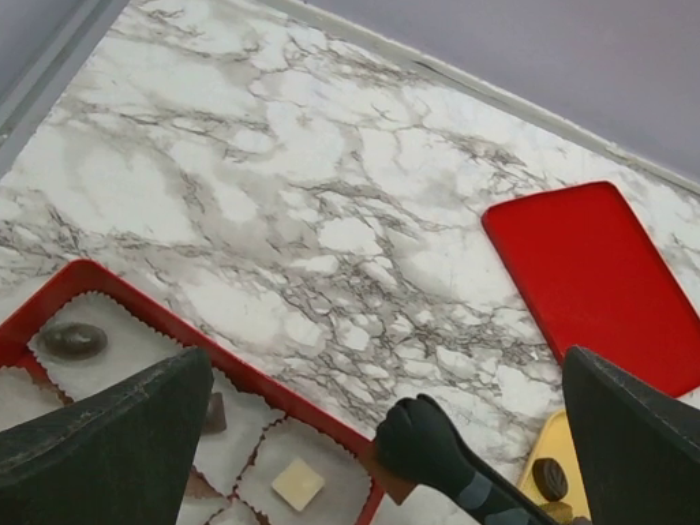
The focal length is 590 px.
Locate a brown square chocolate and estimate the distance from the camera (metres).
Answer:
(385,475), 0.323 metres

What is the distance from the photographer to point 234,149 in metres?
0.546

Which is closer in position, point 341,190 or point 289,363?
point 289,363

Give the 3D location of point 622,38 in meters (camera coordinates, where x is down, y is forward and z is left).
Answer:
(-0.246, 0.627, -0.300)

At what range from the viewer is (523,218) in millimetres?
606

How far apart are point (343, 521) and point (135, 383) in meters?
0.328

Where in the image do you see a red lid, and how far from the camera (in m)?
[601, 285], 0.593 m

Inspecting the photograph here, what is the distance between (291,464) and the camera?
404 millimetres

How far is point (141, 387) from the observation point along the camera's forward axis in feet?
0.381

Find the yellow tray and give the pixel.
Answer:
[556, 428]

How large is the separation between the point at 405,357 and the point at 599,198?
0.332 metres

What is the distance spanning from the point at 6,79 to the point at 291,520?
444mm

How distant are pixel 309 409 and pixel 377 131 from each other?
323 millimetres

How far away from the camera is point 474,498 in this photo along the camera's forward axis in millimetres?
290

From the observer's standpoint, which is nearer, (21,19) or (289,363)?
(289,363)

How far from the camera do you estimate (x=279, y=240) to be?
0.513m

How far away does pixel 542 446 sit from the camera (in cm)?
48.2

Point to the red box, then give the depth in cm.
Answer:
[123, 293], 40.6 cm

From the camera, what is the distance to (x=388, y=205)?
56.7 centimetres

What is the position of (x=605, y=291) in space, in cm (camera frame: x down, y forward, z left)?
(3.0, 59.1, -26.6)

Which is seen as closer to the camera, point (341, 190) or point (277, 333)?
point (277, 333)
